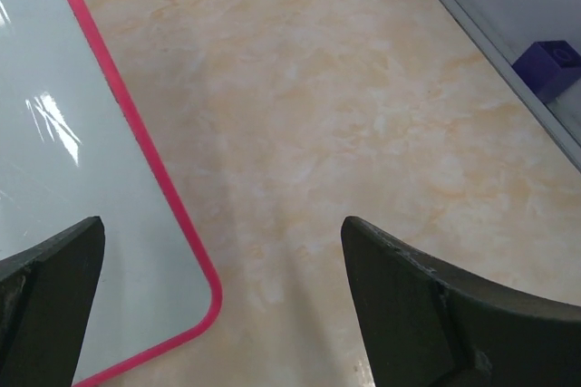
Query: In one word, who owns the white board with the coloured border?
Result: Unknown
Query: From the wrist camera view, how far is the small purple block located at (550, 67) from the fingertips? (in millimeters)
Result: 301 mm
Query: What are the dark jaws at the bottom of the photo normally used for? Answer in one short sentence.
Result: They are used for gripping and picking up objects.
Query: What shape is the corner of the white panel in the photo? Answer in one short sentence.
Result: The corner is rounded.
